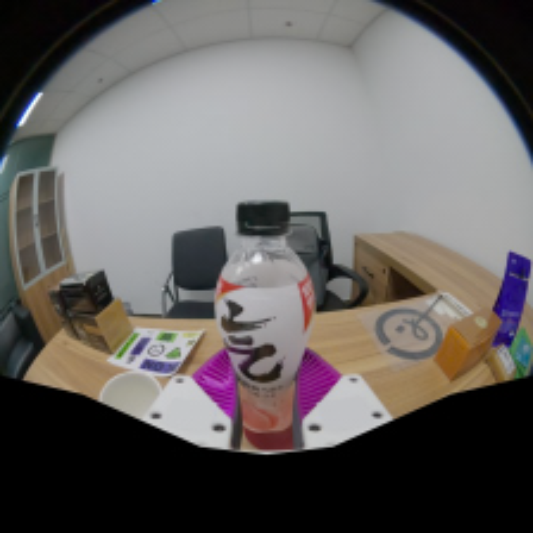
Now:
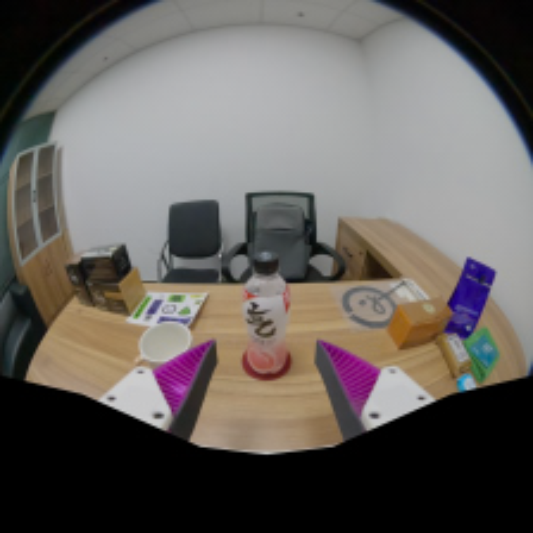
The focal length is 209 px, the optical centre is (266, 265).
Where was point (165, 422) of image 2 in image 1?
on the gripper
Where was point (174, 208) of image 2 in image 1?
[178, 236]
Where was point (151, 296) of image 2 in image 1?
[138, 332]
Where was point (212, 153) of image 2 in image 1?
[215, 177]
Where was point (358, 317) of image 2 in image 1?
[398, 349]
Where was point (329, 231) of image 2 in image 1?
[344, 252]
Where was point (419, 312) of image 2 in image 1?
[474, 330]
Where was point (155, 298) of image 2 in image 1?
[143, 335]
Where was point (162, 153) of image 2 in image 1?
[163, 179]
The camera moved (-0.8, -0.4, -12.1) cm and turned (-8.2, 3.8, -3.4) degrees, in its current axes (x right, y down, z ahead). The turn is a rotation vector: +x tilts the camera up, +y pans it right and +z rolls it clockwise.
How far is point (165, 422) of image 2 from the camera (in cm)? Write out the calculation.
Same point in image 1: it moves with the camera, so can't triangulate
Depth ~ 5.5 cm
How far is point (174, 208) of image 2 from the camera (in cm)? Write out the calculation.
Same point in image 1: (178, 236)
Lens distortion: too large to triangulate
Depth ~ 128.7 cm
